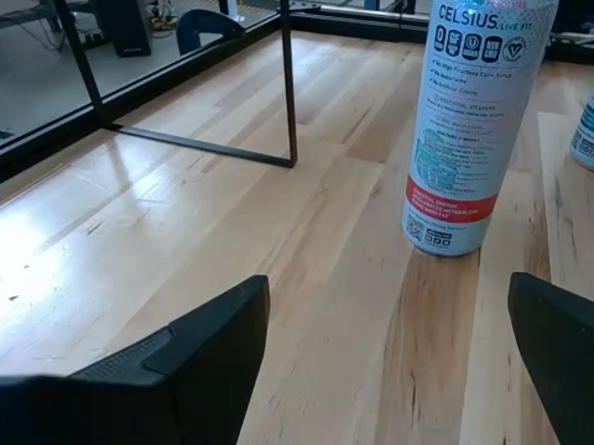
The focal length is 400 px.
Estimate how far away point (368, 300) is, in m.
0.234
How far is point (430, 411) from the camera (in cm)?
18.5
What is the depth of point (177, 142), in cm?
36.8
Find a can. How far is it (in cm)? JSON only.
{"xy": [488, 32], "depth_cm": 17.2}
